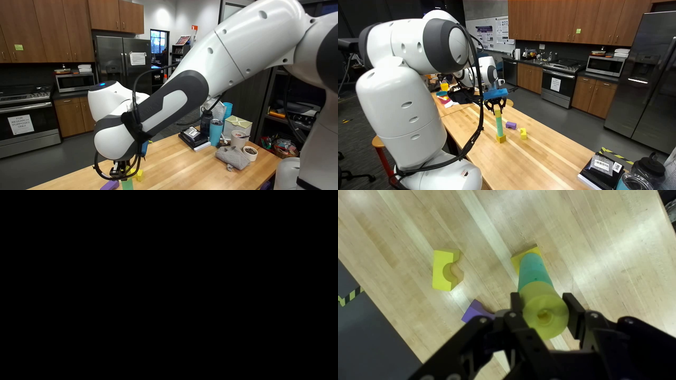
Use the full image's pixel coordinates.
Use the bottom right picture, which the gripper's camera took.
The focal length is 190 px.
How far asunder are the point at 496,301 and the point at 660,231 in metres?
0.322

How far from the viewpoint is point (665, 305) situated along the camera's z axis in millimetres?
370

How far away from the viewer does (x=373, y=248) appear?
40.7 cm

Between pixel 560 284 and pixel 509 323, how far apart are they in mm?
288

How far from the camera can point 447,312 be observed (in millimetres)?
432

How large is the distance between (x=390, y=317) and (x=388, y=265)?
12.6 centimetres

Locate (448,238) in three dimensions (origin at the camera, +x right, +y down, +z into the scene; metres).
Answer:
(-0.115, -0.092, 0.381)

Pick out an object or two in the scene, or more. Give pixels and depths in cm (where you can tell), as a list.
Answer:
- yellow notched block (439, 274): 36.5 cm
- purple notched block (474, 312)

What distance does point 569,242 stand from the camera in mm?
357

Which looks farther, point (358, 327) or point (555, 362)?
point (358, 327)

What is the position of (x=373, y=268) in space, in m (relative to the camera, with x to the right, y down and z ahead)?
(-0.289, -0.037, 0.421)

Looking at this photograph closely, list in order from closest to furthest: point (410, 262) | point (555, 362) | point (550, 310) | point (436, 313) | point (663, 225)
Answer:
1. point (555, 362)
2. point (550, 310)
3. point (663, 225)
4. point (410, 262)
5. point (436, 313)

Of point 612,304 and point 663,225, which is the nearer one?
point 663,225

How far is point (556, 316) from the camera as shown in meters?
0.147

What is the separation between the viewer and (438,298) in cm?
42.4

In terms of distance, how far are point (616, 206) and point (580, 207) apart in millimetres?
61

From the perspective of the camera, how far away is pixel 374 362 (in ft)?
6.084

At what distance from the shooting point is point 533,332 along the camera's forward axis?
0.099 metres
